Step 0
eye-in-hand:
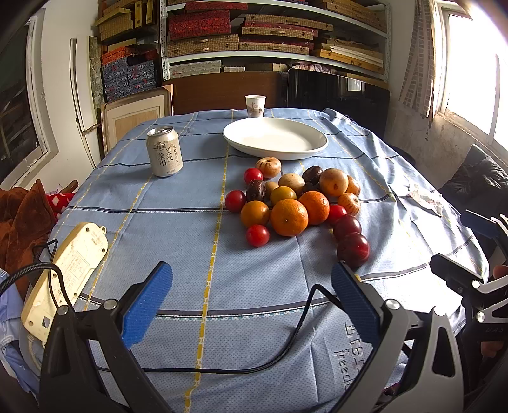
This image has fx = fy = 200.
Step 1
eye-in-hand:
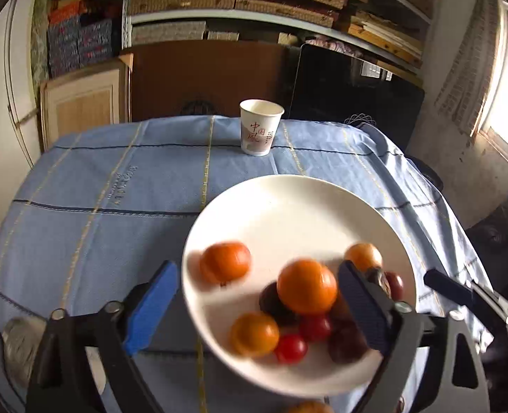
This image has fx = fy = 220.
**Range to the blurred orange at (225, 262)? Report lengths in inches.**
around 7in

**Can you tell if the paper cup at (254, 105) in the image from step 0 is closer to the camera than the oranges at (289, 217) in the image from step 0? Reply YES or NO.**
NO

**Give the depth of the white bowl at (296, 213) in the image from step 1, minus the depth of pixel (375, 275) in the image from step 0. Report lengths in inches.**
4in

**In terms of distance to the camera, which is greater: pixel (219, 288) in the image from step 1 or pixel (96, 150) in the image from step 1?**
pixel (96, 150) in the image from step 1

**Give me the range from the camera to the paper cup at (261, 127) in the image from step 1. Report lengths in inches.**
around 13in

